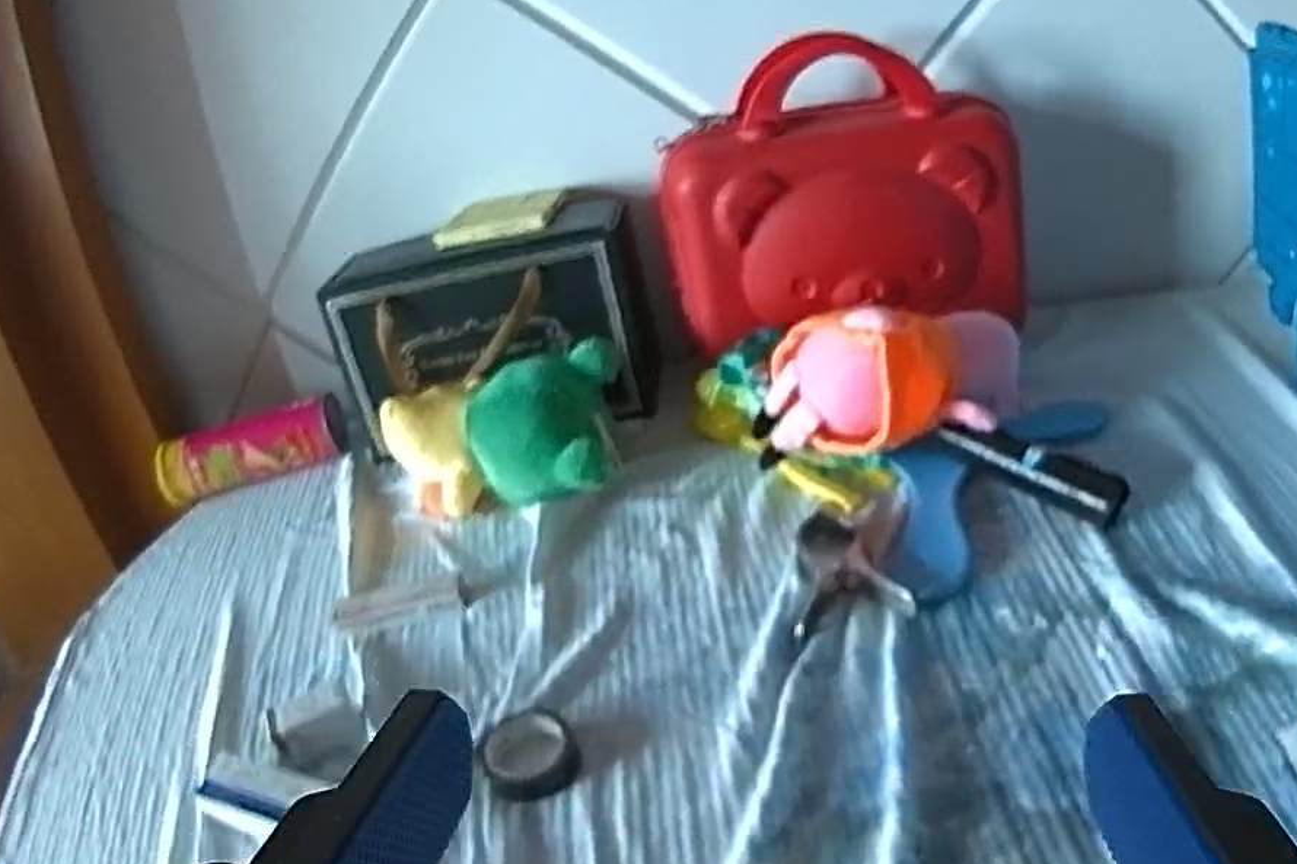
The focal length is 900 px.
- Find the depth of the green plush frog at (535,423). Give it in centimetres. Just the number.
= 63
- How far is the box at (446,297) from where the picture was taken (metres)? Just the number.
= 0.70
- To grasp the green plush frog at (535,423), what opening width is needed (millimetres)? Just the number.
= 109
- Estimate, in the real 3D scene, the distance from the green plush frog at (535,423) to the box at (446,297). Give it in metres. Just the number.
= 0.16
